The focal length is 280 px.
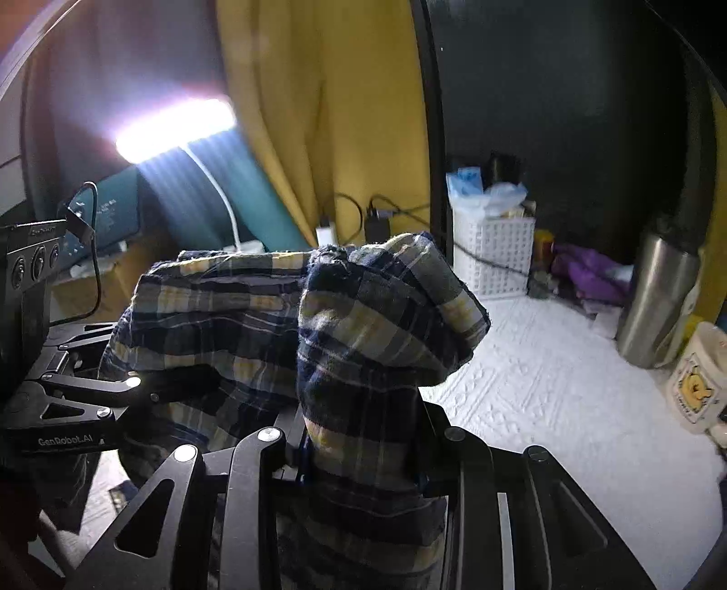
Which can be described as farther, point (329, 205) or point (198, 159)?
point (329, 205)

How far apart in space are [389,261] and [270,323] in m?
0.06

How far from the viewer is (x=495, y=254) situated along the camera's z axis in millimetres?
319

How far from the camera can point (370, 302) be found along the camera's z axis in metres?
0.08

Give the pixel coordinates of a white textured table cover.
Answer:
[559, 376]

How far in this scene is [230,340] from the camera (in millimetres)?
120

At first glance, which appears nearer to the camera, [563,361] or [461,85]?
[563,361]

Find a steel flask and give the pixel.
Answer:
(654, 299)

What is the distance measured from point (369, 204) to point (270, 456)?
0.39 m

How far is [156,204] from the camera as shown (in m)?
0.40

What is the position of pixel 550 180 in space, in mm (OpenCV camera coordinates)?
(315, -217, 348)

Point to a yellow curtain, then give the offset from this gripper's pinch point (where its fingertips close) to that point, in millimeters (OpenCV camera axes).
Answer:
(327,113), offset (-47, -316, 192)

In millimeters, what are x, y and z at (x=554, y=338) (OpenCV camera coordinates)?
(230, 33, 274)

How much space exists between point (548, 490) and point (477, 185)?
330 mm

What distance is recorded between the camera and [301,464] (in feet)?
0.24

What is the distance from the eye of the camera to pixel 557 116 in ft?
0.91

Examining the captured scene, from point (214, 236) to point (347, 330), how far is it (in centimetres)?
46.8

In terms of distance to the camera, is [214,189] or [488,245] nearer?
[488,245]

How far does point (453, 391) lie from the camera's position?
24.9 centimetres

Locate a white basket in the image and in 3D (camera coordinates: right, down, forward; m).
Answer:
(492, 253), at (0.166, -0.072, 0.318)

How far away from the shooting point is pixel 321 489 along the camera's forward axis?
0.08 metres
